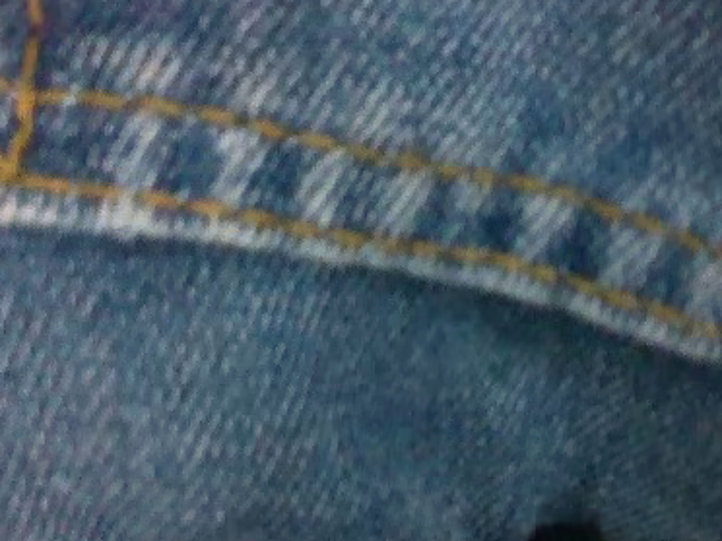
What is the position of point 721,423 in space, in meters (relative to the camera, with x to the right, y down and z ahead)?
(0.035, 0.015, 0.113)

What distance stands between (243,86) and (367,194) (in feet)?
0.047

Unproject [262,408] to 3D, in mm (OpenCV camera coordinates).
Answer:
(-9, 13, 112)

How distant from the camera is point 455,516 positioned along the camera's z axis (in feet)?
0.382

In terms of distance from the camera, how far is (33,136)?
0.106 m

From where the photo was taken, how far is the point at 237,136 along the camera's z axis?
10.6cm

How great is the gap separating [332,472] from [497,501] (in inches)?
0.65

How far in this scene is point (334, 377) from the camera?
0.112m

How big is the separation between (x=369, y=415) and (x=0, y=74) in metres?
0.044

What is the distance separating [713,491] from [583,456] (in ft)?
0.044

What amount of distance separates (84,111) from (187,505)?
0.037 meters

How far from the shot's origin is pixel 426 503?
11.6 centimetres

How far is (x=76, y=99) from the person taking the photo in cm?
10.6

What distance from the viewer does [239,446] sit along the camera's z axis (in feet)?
0.369

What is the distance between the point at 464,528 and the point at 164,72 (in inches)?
2.04

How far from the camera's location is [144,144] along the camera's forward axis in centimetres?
10.6

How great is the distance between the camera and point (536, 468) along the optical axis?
0.377ft

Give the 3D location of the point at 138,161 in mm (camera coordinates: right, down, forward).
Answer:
(-19, -9, 106)
